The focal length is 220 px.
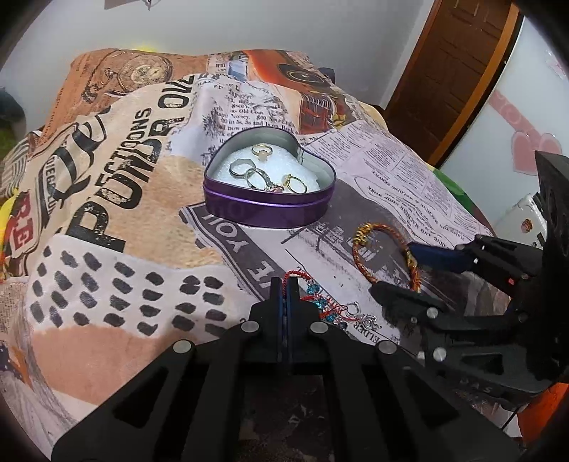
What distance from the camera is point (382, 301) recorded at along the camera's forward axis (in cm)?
12.8

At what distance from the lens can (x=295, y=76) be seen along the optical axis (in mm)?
499

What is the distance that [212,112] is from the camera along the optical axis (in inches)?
8.37

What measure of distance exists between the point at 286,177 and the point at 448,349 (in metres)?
0.161

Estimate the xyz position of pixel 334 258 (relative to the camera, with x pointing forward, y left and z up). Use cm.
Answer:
(15.1, -3.5, -2.1)

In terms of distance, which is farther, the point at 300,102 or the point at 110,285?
the point at 300,102

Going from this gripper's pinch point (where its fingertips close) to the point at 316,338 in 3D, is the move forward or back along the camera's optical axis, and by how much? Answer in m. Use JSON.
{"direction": "back", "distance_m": 0.056}

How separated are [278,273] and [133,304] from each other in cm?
9.0

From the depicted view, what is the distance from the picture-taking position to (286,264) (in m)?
0.144

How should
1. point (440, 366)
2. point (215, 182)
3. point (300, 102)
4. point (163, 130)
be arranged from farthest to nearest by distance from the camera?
point (300, 102)
point (163, 130)
point (215, 182)
point (440, 366)

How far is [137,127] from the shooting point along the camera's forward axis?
0.634 feet

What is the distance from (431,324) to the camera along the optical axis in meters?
0.087

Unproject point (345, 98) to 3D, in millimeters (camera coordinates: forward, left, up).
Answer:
(389, -126, 273)

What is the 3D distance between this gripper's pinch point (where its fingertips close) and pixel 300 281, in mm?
12

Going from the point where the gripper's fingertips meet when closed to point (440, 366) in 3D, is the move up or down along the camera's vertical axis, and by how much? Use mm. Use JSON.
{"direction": "down", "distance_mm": 27}

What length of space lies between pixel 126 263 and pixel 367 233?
171 millimetres

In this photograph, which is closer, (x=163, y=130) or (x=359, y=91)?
(x=163, y=130)

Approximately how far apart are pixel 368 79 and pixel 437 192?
6.254ft

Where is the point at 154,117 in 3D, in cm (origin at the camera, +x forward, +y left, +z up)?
(20.1, 15.6, 13.2)

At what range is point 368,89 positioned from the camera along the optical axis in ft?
5.374

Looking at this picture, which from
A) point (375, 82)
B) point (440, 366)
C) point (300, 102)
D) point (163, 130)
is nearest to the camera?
point (440, 366)

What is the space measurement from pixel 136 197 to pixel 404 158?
316 mm

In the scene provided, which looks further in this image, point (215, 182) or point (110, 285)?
point (215, 182)

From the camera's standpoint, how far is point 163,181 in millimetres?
154

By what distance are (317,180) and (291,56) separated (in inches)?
24.70

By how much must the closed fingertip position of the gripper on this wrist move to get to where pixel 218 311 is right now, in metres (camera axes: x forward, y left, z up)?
(-0.033, 0.032, -0.005)

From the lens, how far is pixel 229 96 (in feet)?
0.780
